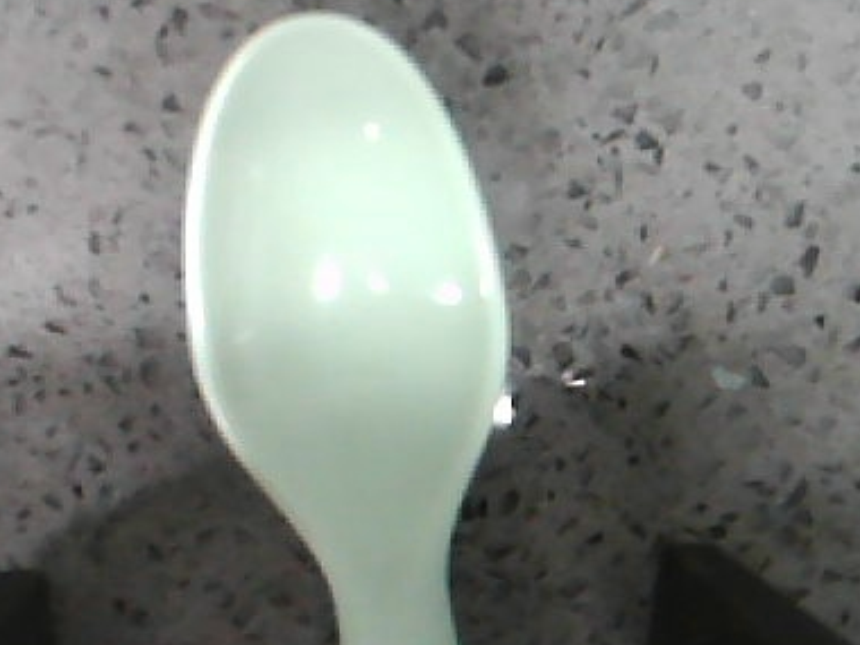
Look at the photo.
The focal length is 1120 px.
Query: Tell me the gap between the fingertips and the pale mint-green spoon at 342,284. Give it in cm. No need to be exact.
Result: Around 4 cm to the pale mint-green spoon at 342,284.
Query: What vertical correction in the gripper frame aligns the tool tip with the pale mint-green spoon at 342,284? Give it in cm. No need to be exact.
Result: For the arm to point straight at the pale mint-green spoon at 342,284, its up/down shift in the end effector's frame is 4 cm up.
